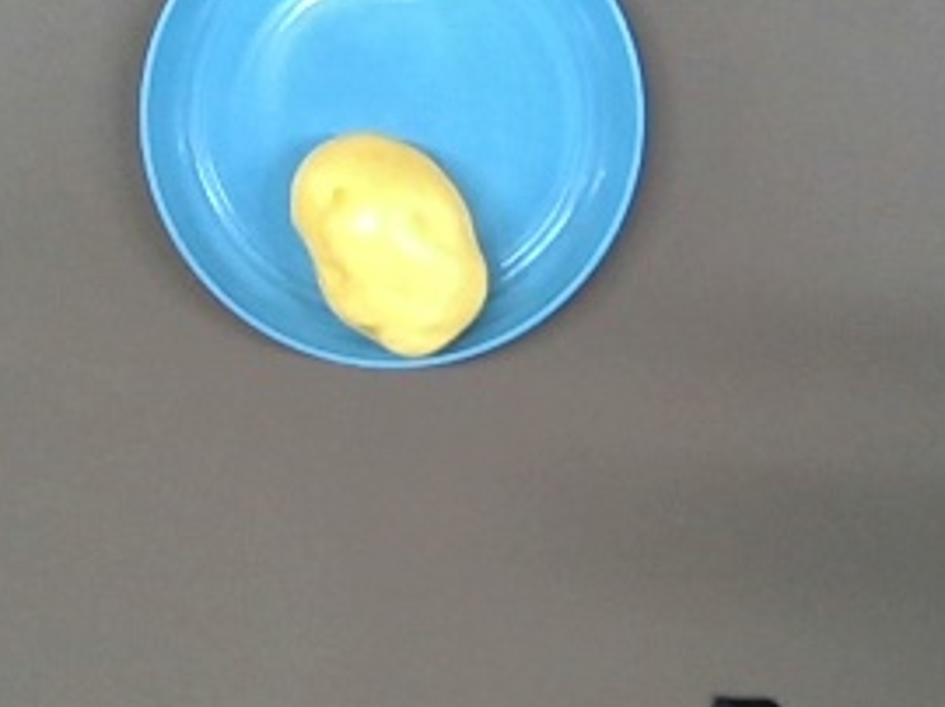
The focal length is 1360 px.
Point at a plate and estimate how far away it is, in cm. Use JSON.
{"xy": [407, 1], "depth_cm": 54.6}
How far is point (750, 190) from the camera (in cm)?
56.0
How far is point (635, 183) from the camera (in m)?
0.540
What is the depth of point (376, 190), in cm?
52.5
